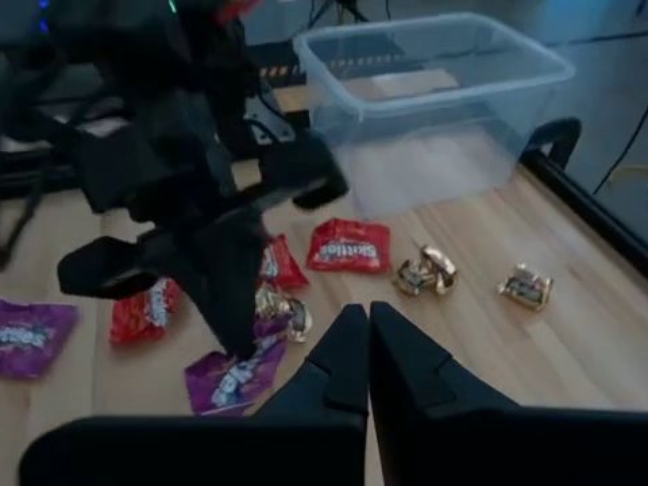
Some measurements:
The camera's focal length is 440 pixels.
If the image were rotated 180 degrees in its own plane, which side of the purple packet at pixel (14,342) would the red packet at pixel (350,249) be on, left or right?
Left.

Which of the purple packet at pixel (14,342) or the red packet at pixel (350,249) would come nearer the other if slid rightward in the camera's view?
The purple packet.

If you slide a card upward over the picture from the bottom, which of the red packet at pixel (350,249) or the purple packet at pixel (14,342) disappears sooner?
The purple packet.

